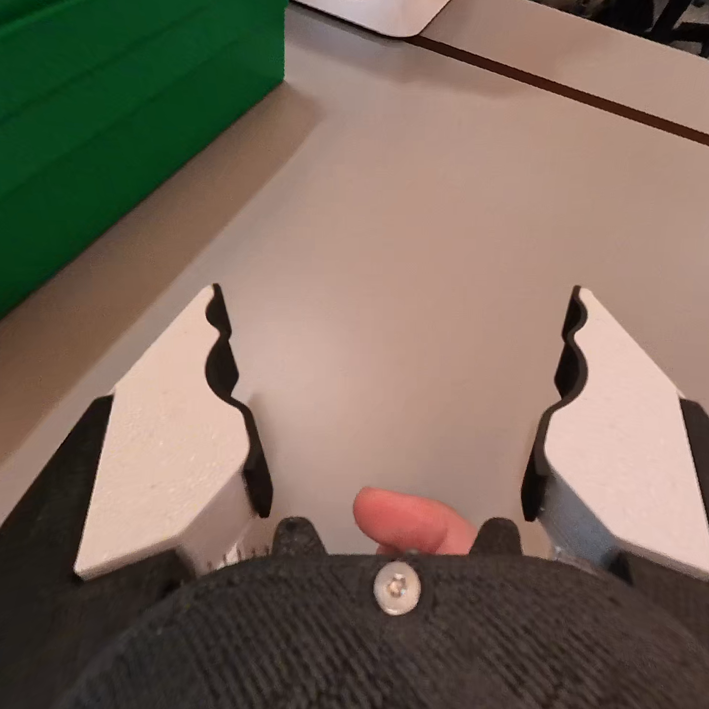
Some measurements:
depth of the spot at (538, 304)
The spot at (538, 304) lies at roughly 22.4 cm from the camera.

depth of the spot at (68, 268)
The spot at (68, 268) lies at roughly 21.8 cm from the camera.

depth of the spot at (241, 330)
The spot at (241, 330) lies at roughly 20.9 cm from the camera.

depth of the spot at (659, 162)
The spot at (659, 162) lies at roughly 28.6 cm from the camera.

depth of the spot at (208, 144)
The spot at (208, 144) lies at roughly 26.0 cm from the camera.

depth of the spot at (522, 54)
The spot at (522, 54) lies at roughly 34.2 cm from the camera.

